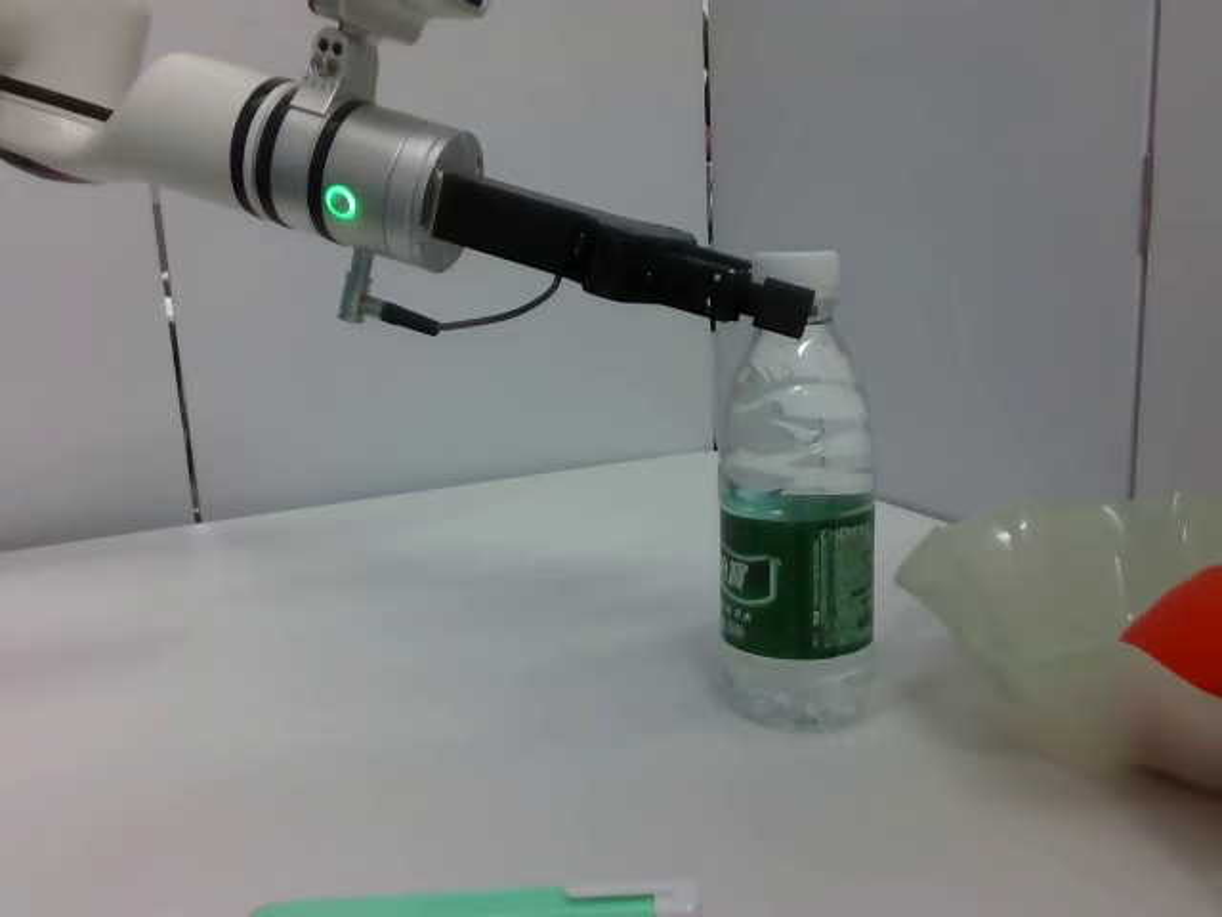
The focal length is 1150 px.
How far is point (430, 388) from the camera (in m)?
0.849
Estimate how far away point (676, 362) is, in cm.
92.3
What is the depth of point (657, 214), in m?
0.895
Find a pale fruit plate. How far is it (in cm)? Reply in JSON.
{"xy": [1037, 587], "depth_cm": 50.6}
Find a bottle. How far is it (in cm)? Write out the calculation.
Pixel: (795, 421)
Edges: (797, 253), (797, 726)
Apparent size = 726 - 253 = 473 px
True size ≈ 17.8 cm
Distance from the camera = focal length × true size / apparent size = 1150 × 17.8 / 473 = 43.3 cm
